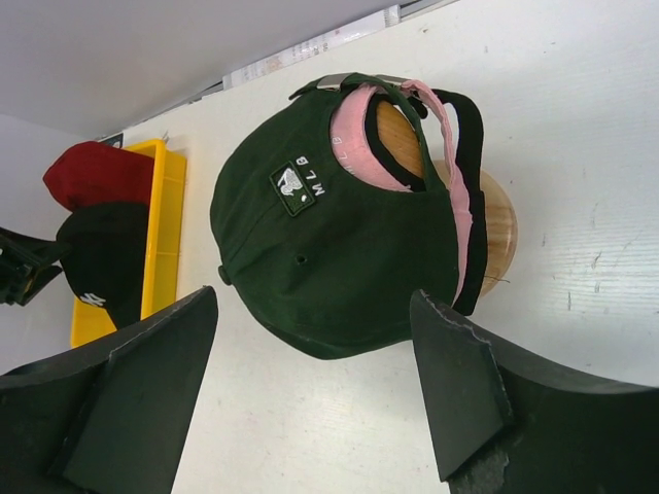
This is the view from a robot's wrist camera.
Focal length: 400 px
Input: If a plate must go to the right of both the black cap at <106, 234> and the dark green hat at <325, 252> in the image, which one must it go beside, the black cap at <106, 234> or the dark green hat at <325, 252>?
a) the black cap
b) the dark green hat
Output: b
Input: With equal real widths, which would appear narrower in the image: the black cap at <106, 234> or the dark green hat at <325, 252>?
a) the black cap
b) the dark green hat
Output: a
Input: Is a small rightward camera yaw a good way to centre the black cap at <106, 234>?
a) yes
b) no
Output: b
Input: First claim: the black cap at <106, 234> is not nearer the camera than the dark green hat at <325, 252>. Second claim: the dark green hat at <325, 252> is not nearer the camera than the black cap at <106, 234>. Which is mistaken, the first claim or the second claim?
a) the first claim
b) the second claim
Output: b
